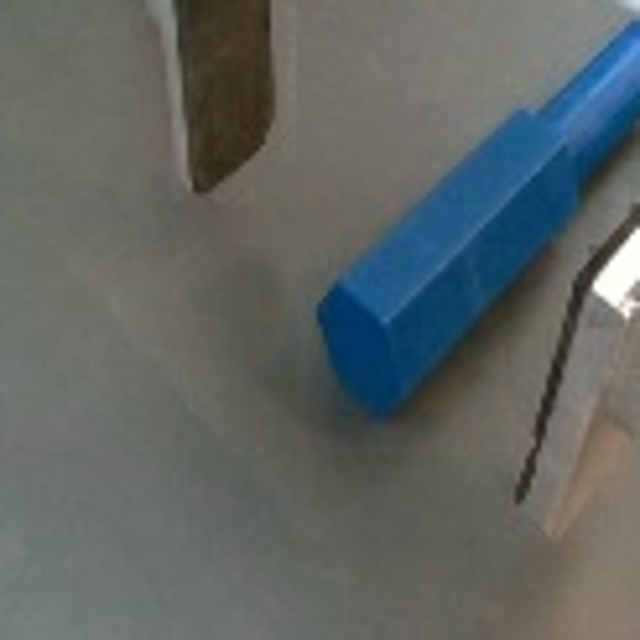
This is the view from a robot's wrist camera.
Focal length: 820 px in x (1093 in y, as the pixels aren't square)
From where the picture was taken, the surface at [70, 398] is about 159mm away.
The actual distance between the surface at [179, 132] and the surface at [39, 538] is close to 67mm.
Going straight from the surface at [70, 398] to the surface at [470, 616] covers 82mm.
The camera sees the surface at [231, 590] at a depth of 136mm.
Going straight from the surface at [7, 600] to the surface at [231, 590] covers 38mm.
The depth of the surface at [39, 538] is 142mm.
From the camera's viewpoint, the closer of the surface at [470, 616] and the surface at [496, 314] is the surface at [470, 616].
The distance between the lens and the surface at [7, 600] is 135mm.
